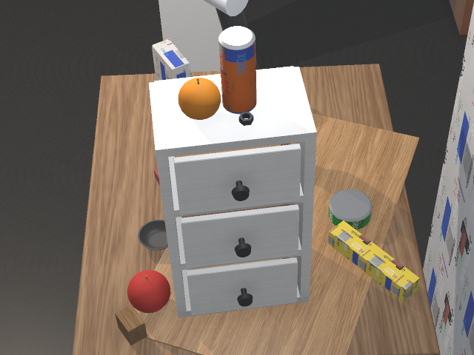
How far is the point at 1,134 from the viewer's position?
3360 millimetres

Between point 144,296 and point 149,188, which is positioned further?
point 149,188

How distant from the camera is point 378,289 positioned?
1727 millimetres

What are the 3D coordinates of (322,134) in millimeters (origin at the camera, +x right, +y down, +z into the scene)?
(185, -92, 2006)

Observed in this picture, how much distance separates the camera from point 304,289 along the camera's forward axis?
168.0 cm

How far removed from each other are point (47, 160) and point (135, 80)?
1.21 meters

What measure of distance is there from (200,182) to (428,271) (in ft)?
4.71

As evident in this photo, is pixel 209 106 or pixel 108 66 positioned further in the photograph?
pixel 108 66

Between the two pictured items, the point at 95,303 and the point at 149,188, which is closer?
the point at 95,303

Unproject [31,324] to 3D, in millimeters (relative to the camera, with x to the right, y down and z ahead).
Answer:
(-618, 442, 2796)

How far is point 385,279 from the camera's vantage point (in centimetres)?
170.7

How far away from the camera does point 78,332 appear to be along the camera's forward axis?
1.68 metres

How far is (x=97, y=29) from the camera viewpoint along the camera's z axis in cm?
376.4

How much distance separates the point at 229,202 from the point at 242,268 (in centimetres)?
17.7

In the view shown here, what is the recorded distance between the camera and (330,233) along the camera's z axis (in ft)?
5.82

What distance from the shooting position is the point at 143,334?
165.7cm

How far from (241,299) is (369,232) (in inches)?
13.40

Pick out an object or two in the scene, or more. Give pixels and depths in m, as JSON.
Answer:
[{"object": "box", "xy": [373, 261], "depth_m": 1.720}, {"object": "bowl", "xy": [153, 235], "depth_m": 1.824}]
